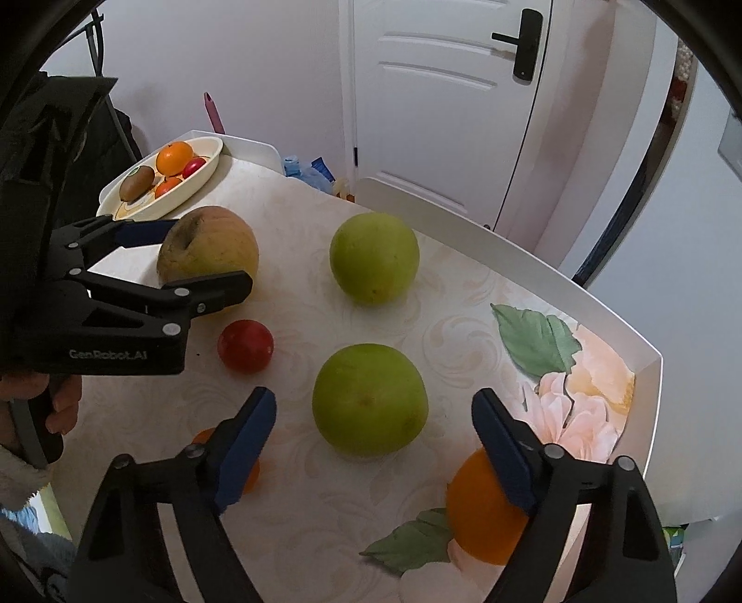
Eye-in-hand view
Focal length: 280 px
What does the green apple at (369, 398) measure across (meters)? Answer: It measures about 0.047 m.
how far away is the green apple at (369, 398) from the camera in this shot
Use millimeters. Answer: The green apple at (369, 398) sits about 102 mm away.
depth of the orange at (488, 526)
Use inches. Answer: It's about 3.0 in away.
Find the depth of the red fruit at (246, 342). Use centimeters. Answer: 13.8 cm, roughly.
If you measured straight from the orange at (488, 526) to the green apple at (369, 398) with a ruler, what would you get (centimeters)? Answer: Just about 6.9 cm.
